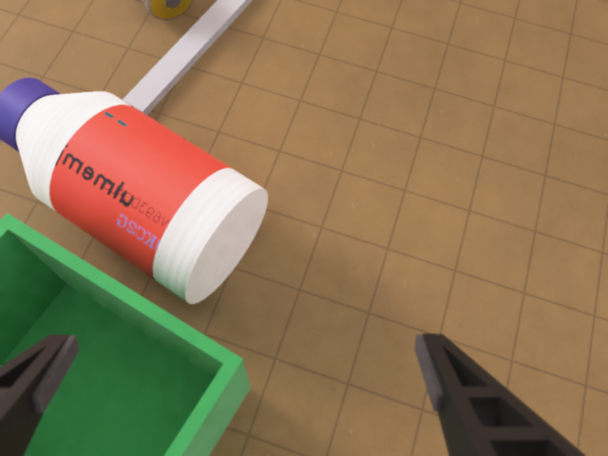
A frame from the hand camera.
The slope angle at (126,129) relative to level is 21 deg.
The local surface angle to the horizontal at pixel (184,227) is 21 deg.
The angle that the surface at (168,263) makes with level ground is 55 deg.
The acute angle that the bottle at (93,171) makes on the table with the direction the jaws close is 34 deg.
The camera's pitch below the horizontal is 66 deg.
